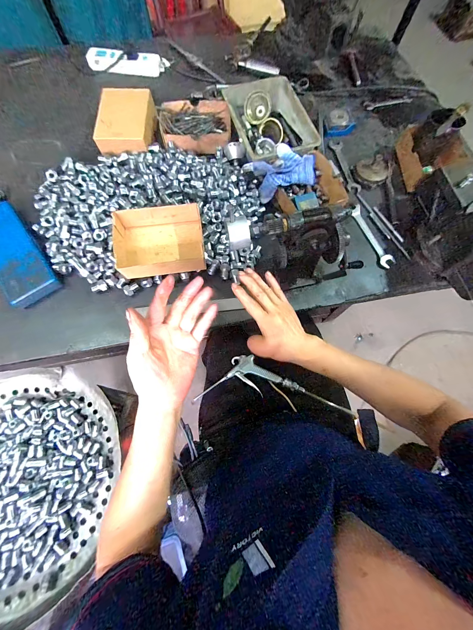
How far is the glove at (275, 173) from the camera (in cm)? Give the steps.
Edge pixels: (255, 176), (313, 154)
Real size parallel to the image plane ≈ 13.8 cm
Size in the image = sqrt((313 - 255)^2 + (176 - 154)^2) = 62 px
Focal length ≈ 250 px
Distance from the camera = focal length * real size / size in the image = 250 * 13.8 / 62 = 55.6 cm
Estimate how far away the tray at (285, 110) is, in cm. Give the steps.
Edge pixels: (271, 77), (301, 154)
Real size parallel to the image plane ≈ 20.6 cm
Size in the image = sqrt((301 - 271)^2 + (154 - 77)^2) = 83 px
Distance from the camera = focal length * real size / size in the image = 250 * 20.6 / 83 = 62.0 cm
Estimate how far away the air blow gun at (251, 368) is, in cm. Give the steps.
Edge pixels: (193, 399), (302, 388)
Real size parallel to the image plane ≈ 26.1 cm
Size in the image = sqrt((302 - 193)^2 + (399 - 388)^2) = 110 px
Distance from the camera = focal length * real size / size in the image = 250 * 26.1 / 110 = 59.3 cm
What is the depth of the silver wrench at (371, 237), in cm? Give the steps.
Edge pixels: (352, 209), (390, 267)
Real size parallel to the image plane ≈ 15.9 cm
Size in the image = sqrt((390 - 352)^2 + (267 - 209)^2) = 69 px
Distance from the camera = focal length * real size / size in the image = 250 * 15.9 / 69 = 57.6 cm
